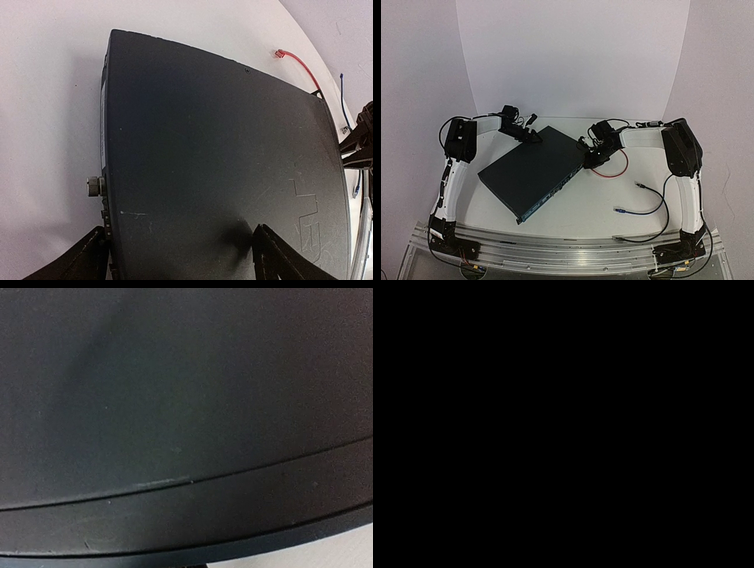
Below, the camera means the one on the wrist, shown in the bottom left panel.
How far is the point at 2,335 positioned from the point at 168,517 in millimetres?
75

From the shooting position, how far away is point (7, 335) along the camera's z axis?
0.07 meters

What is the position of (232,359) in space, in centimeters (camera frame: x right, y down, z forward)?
(1.1, -1.6, 6.4)

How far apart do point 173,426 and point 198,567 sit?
46 millimetres

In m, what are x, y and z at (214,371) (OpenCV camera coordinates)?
(0.006, -0.013, 0.065)

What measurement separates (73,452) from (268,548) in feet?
0.18

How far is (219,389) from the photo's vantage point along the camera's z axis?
2.53 inches

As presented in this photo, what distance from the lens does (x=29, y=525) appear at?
0.237ft

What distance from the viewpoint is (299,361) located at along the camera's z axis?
0.06 meters

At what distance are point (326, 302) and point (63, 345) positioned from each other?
0.07m

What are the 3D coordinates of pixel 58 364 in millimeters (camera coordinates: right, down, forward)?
(-35, -17, 71)

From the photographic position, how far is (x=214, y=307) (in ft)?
0.21

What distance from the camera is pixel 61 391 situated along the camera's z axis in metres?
0.07

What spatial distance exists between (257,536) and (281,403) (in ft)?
0.10

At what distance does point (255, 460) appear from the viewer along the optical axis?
0.06 metres

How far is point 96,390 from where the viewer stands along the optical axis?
2.72 inches

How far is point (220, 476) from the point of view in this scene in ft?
0.21

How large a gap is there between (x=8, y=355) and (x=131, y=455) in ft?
0.17
